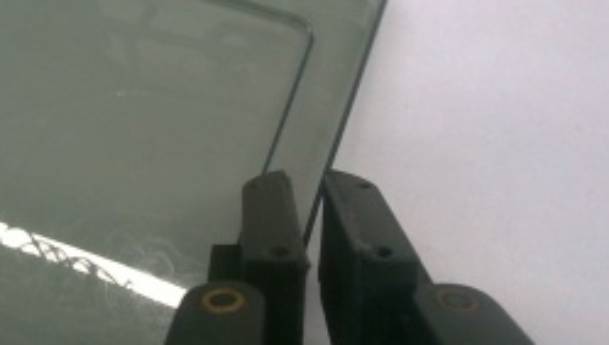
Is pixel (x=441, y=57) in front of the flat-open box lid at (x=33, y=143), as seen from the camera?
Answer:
no
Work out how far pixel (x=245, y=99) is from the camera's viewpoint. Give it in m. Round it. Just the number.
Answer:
0.12
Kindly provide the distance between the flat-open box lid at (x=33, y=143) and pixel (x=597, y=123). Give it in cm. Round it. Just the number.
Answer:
13
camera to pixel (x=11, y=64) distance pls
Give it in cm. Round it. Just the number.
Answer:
12
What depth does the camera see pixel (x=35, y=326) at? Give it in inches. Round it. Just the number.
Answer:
4
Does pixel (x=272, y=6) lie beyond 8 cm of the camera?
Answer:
yes
